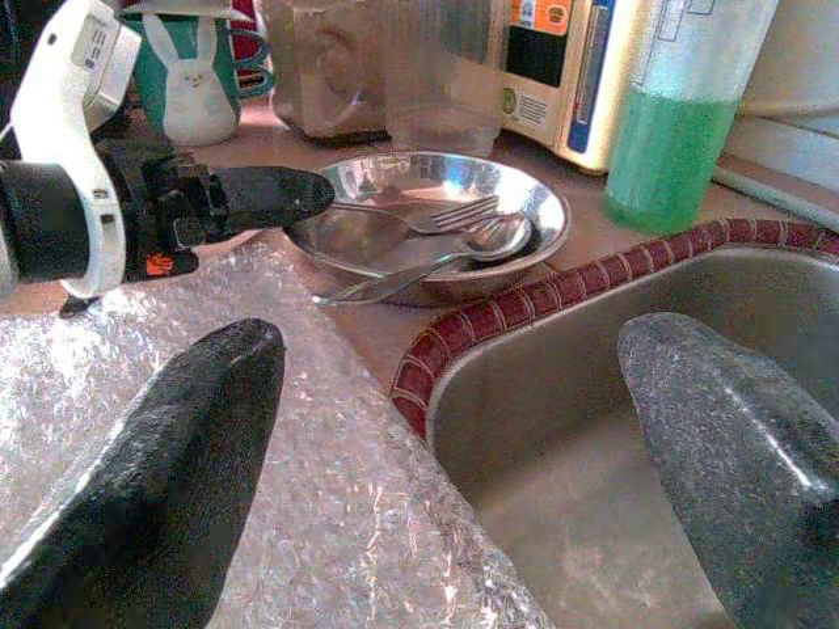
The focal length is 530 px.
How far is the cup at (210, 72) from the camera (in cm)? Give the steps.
Actual span ≈ 9.7 cm
Edges: (138, 86), (261, 63)
Span in the image = √((261 - 138)² + (86 - 63)²) = 125 px
Depth = focal length · actual span / span in the image = 530 · 9.7 / 125 = 41.1 cm
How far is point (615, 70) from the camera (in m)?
0.321
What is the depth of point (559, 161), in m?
0.406
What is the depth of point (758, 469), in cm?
6.5
